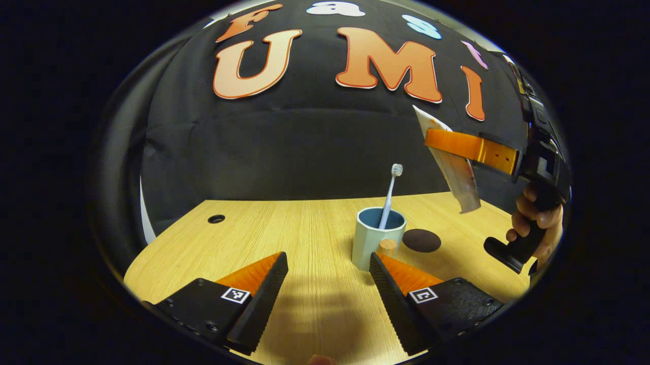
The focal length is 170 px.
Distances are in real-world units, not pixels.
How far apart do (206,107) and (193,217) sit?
1.392 ft

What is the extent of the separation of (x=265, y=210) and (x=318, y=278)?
1.004 ft

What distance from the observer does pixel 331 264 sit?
0.267 meters

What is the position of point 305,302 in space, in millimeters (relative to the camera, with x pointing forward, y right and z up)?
(181, -29, -199)

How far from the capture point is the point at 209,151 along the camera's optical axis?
0.451 metres

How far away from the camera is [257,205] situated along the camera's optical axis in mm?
505

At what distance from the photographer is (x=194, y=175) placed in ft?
1.564

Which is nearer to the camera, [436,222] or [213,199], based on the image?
[436,222]

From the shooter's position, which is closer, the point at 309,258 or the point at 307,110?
the point at 309,258

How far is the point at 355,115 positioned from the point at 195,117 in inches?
22.05

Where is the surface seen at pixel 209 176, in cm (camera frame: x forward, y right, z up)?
(48.4, -42.0, 4.0)

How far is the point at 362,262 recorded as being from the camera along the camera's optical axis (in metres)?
0.243

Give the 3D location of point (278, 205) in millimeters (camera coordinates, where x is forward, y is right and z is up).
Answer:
(506, -149, -73)

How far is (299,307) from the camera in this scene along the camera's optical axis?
171mm

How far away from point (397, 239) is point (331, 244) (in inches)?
6.26

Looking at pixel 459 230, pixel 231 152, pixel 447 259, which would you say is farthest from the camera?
pixel 231 152

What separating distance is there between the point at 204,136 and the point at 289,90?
342 millimetres

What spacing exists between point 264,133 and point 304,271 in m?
0.429

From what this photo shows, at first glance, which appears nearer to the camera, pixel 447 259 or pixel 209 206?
pixel 447 259

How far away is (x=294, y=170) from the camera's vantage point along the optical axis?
1.636 ft

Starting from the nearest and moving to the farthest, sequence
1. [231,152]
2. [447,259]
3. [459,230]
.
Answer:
[447,259], [459,230], [231,152]

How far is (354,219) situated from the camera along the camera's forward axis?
42.7 centimetres

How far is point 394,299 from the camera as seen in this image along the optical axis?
7.3cm
